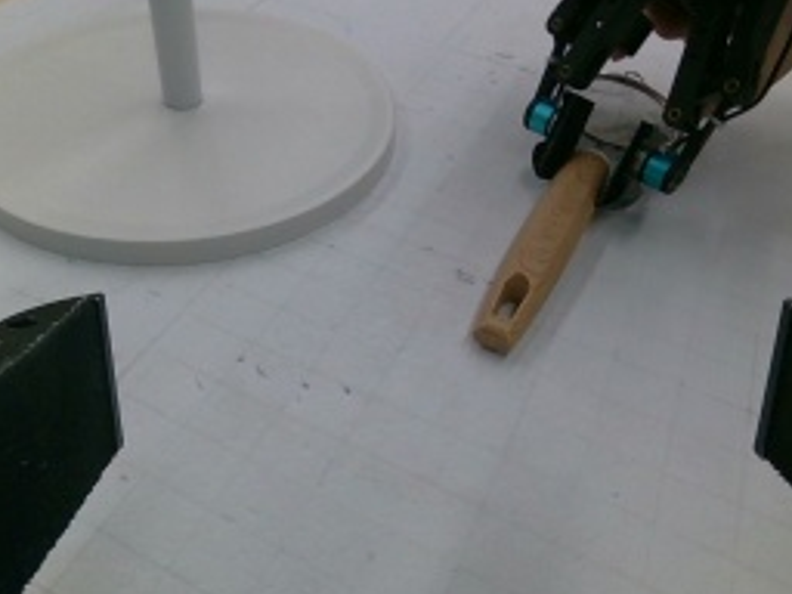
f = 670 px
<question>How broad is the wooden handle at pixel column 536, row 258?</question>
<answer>approximately 0.021 m</answer>
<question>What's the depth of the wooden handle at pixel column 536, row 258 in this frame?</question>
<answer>approximately 0.261 m</answer>
